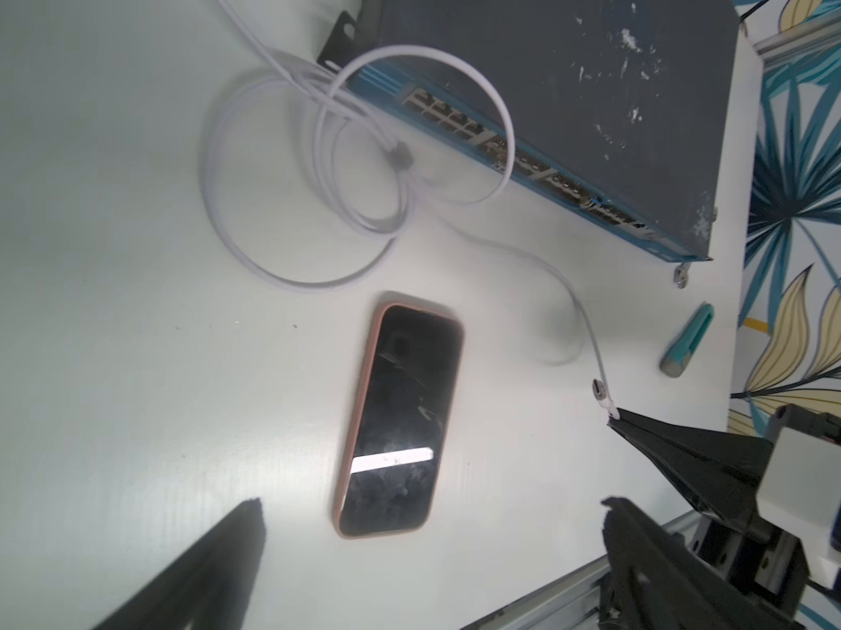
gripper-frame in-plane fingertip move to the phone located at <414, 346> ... Left by 1.3 cm, down by 4.4 cm.
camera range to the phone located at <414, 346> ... 24.8 cm.
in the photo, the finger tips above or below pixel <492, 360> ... Below.
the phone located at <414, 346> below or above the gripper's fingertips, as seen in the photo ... Above.
